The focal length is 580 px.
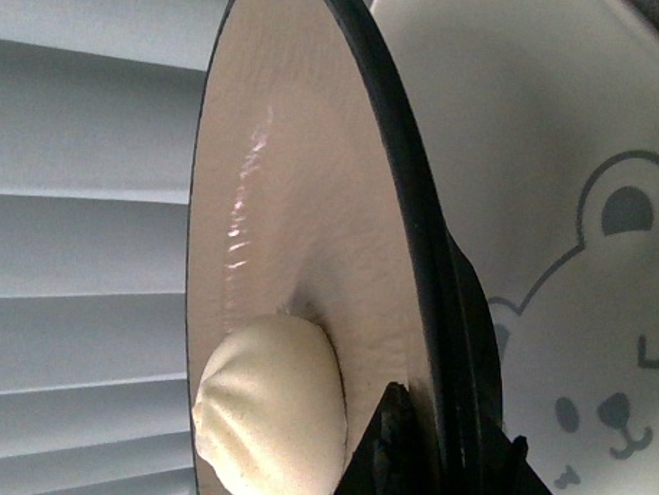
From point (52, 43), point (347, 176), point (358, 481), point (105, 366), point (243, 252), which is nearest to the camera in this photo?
point (358, 481)

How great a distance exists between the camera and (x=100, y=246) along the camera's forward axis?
0.454m

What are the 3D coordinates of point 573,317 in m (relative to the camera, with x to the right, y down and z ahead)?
(0.069, 0.020, 0.158)

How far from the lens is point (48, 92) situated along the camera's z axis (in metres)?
0.355

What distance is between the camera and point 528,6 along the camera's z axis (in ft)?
0.604

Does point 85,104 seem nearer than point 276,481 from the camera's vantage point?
No

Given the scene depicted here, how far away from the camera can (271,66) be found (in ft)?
0.557

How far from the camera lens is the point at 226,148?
225 mm

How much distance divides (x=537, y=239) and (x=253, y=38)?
0.105 meters

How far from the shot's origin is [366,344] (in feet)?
0.467

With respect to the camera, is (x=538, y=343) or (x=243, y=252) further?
(x=243, y=252)

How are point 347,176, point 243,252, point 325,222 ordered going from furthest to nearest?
point 243,252 > point 325,222 > point 347,176

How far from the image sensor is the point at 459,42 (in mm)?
224

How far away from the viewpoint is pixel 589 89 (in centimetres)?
15.7

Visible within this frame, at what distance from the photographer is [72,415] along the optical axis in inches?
25.23

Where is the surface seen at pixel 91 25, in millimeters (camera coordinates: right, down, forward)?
(-123, -115, 307)

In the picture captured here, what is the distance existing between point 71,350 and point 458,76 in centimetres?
47.4

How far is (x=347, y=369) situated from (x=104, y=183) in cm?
28.0

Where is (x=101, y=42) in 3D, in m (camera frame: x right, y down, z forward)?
(-0.121, -0.110, 0.317)

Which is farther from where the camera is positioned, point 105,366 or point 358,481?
point 105,366

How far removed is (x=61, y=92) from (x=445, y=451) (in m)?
0.357

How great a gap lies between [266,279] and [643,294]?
0.131 meters

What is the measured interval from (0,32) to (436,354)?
32.0 cm
